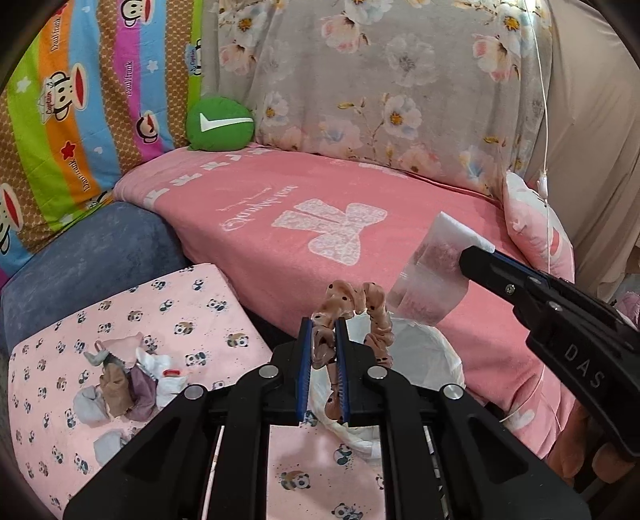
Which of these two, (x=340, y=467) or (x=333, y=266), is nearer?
(x=340, y=467)

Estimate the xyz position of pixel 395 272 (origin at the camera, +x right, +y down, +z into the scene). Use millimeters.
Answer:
(134, 20, 463)

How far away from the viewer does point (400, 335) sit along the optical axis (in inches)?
16.99

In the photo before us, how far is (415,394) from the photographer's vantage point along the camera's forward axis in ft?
0.212

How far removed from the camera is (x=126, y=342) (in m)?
0.237

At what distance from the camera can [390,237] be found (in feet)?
1.817

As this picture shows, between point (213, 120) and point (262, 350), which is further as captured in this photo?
point (213, 120)

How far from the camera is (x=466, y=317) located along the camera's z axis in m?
0.389

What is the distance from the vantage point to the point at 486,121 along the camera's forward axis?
0.642 m

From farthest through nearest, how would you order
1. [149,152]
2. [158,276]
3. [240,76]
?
1. [240,76]
2. [149,152]
3. [158,276]

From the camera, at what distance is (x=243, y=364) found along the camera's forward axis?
32.7cm

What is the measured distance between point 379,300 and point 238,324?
31.1 centimetres

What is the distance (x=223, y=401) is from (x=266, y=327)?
58.1cm

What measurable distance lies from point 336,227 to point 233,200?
29.9 cm

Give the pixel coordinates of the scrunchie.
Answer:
(352, 312)

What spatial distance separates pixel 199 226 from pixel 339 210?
0.363 meters

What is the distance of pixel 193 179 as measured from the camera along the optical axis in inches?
28.87

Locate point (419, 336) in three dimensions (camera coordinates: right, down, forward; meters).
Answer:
(0.169, 0.134, 0.410)
